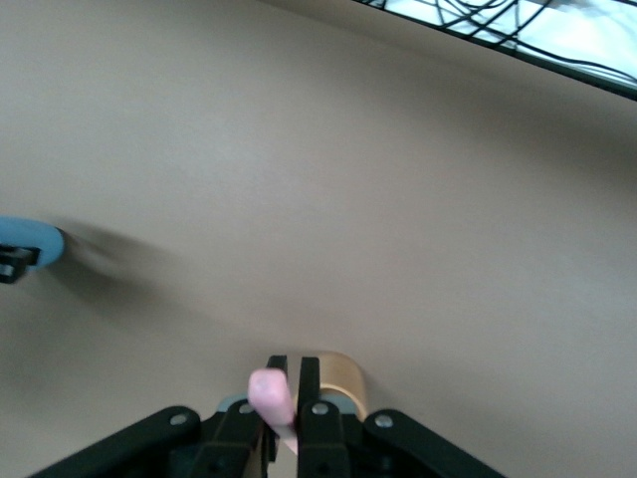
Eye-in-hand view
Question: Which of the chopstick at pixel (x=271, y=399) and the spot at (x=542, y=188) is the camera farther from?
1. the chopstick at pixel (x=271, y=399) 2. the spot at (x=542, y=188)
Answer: 2

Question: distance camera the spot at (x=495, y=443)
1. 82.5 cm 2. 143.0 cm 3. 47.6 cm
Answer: 3

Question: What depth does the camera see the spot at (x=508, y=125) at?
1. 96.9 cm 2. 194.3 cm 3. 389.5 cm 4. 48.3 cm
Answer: 4

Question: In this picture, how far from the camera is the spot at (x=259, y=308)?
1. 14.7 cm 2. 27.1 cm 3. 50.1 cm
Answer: 3

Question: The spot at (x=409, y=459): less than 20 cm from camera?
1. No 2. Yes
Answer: 2

